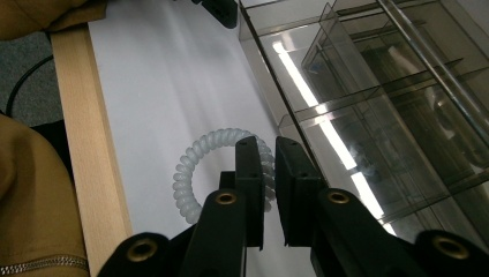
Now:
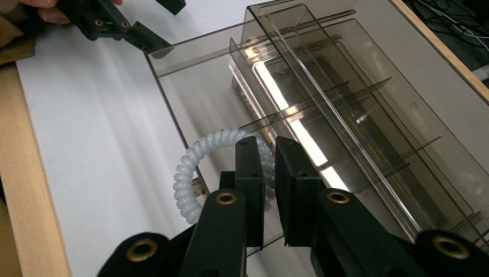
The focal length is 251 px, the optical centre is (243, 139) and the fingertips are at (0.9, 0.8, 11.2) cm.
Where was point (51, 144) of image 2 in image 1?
[117, 106]
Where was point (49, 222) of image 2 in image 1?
[109, 184]
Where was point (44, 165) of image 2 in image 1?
[110, 127]
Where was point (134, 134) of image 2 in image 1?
[199, 104]
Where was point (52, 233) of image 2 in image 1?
[112, 196]
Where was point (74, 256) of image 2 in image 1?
[136, 221]
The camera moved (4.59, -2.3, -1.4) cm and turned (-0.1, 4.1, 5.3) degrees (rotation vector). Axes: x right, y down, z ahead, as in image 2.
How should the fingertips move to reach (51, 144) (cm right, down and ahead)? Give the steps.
Match in image 1: (117, 106)
Lens distortion: small
Without the rotation = (117, 106) rotated by (0.1, -4.1, -5.3) degrees = (91, 117)
Parallax in x = 91 - 51 = 40 px
Pixels from centre = 91 - 243 = -152 px
Depth = (focal length * move right - pixels from centre * move ahead) / parallax = (251 * 4.59 - (-152) * (-1.4)) / 40 = (1152.09 - 212.8) / 40 = 939.29 / 40 = 23.5 cm
Right of the camera ≈ -18.2 cm
Down from the camera ≈ 0.5 cm
From the fingertips = (right, down, depth) - fingertips = (-18.2, 0.5, 23.5) - (0.9, 0.8, 11.2) = (-19.1, -0.3, 12.3) cm
If I closed now, would that point be between the fingertips? no
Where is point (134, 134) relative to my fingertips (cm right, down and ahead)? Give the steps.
Match in image 1: (199, 104)
Lens distortion: small
Without the rotation = (199, 104) rotated by (0.1, -4.1, -5.3) degrees = (177, 108)
Parallax in x = 177 - 134 = 43 px
Pixels from centre = 177 - 243 = -66 px
Depth = (focal length * move right - pixels from centre * move ahead) / parallax = (251 * 4.59 - (-66) * (-1.4)) / 43 = (1152.09 - 92.4) / 43 = 1059.69 / 43 = 24.6 cm
Right of the camera = (x - centre x) * depth / focal length = (134 - 243) * 24.6 / 251 = -10.7 cm
Down from the camera = (y - centre y) * depth / focal length = (134 - 139) * 24.6 / 251 = -0.5 cm
From the fingertips = (right, down, depth) - fingertips = (-10.7, -0.5, 24.6) - (0.9, 0.8, 11.2) = (-11.6, -1.3, 13.4) cm
If I closed now, would that point be between the fingertips? no
